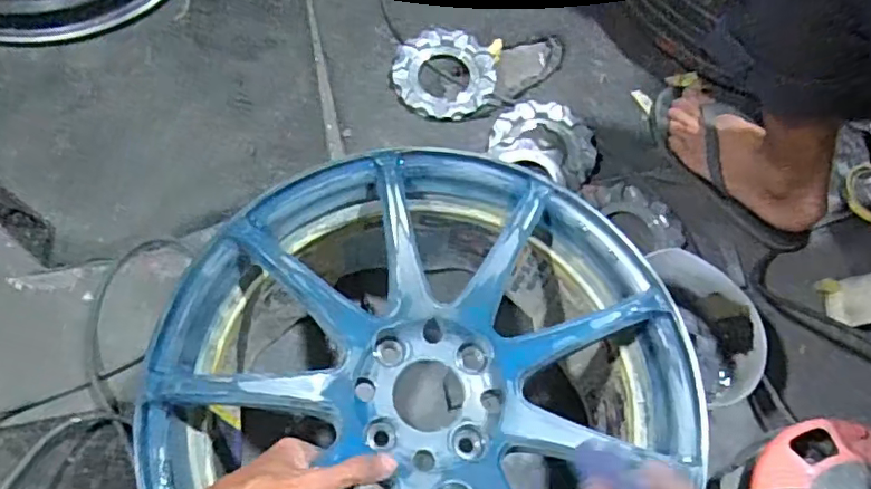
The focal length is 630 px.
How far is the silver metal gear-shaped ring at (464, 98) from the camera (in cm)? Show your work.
Edge pixels: (390, 74), (496, 74)
Physical size ≈ 14.1 cm
Apparent size = 496 - 390 = 106 px
Distance = focal length · physical size / apparent size = 630 · 14.1 / 106 = 83.8 cm
